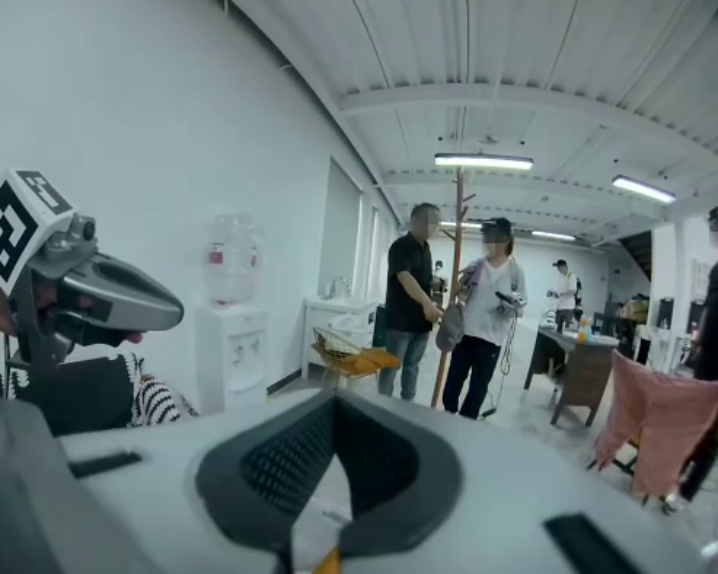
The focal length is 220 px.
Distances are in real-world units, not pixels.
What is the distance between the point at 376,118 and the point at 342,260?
177.0cm

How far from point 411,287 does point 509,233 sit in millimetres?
750

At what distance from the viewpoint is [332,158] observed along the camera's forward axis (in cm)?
227.2

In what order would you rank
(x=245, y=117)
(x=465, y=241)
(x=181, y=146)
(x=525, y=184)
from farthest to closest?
(x=465, y=241) > (x=525, y=184) > (x=245, y=117) > (x=181, y=146)

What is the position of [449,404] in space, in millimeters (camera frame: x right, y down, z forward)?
(725, 920, 1580)

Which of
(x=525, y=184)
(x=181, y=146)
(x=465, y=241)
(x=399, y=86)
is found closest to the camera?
(x=181, y=146)

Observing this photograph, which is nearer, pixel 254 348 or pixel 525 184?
pixel 254 348

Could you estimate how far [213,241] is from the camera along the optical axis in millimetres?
971

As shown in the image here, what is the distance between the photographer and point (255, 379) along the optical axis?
1.09 meters

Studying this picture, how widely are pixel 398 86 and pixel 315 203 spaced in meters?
1.42

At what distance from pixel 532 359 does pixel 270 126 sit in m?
3.40

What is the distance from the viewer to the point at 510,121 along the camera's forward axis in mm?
1865

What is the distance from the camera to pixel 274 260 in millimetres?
1579

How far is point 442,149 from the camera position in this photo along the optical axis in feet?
8.93

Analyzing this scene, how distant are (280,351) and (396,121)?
9.140 ft

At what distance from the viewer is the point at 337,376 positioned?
7.244 ft

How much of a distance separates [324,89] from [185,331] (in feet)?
7.22

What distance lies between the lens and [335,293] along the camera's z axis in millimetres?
2470

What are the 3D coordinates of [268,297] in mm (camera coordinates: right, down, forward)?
(-673, 83, 1563)

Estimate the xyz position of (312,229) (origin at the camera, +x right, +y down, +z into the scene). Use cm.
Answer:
(-44.0, -55.1, 203.3)

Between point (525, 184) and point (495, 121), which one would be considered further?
point (525, 184)

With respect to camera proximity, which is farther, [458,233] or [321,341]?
[321,341]

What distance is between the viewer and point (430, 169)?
339.6 centimetres
